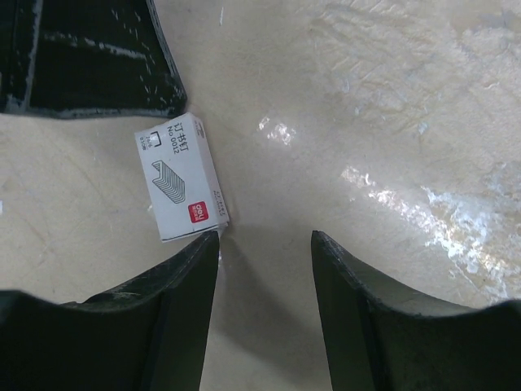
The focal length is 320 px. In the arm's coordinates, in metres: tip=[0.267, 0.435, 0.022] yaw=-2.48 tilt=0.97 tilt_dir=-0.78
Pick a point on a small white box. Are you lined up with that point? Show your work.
Small white box: at (189, 205)
Where the gripper would land if lowered straight down: (266, 238)
Offset right in the picture ~ -0.033 m
Offset up in the picture ~ 0.015 m
Picture right, in the arm's axes = (cos(yaw), sin(yaw)) = (cos(-2.48), sin(-2.48)) = (-0.789, -0.614)
Picture up, in the arm's axes = (-sin(yaw), cos(yaw)) = (0.614, -0.789)
Move = offset right * picture right + offset up * picture up = -0.033 * (-0.789, -0.614) + 0.015 * (0.614, -0.789) = (0.035, 0.008) m
New position = tip + move = (0.267, 0.435) + (0.035, 0.008) = (0.302, 0.443) m
Length of the move = sqrt(0.035**2 + 0.008**2) = 0.036 m
Lined up (within 0.02 m)? 0.036 >= 0.02, so no
